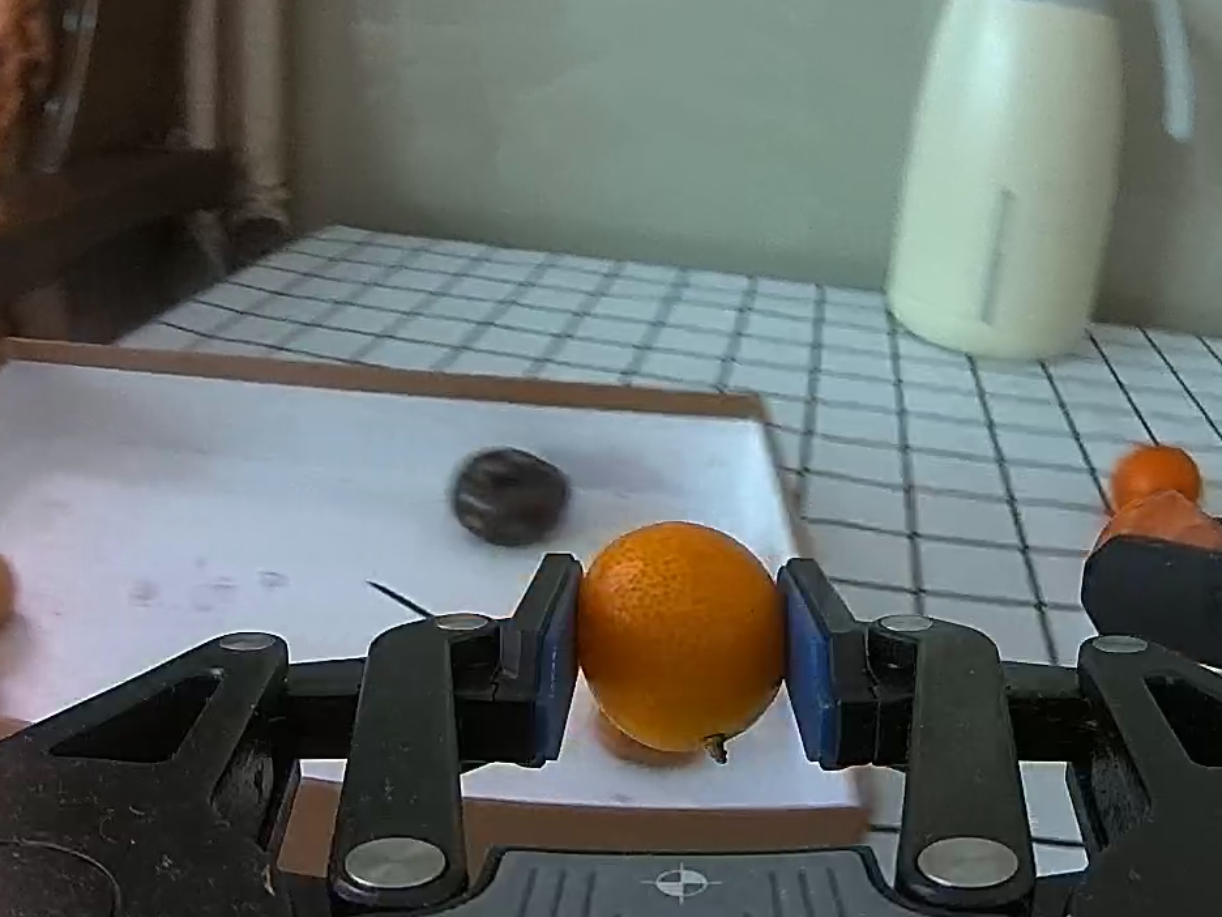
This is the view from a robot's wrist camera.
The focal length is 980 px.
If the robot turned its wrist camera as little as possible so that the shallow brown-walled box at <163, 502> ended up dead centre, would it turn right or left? left
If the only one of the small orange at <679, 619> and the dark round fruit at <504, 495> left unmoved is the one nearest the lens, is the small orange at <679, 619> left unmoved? yes
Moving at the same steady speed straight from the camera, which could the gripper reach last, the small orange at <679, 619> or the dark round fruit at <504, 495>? the dark round fruit
